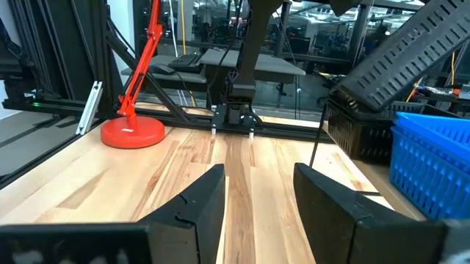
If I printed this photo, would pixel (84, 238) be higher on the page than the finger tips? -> No.
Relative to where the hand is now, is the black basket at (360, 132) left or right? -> Relative to the gripper, the black basket at (360, 132) is on the right.
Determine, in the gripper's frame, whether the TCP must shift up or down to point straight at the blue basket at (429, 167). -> In the gripper's own frame, pointing straight at the blue basket at (429, 167) requires the gripper to move down.
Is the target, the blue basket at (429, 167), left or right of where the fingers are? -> For alignment with the blue basket at (429, 167), the direction of travel is right.
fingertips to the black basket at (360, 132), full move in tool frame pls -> The hand-frame displacement from the fingertips to the black basket at (360, 132) is 0.123 m right, 0.037 m down and 0.153 m forward.
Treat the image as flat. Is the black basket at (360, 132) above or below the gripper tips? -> In the image, the black basket at (360, 132) is above the gripper tips.
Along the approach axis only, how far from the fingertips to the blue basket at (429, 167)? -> The approach-axis offset between the TCP and the blue basket at (429, 167) is 0.077 m.
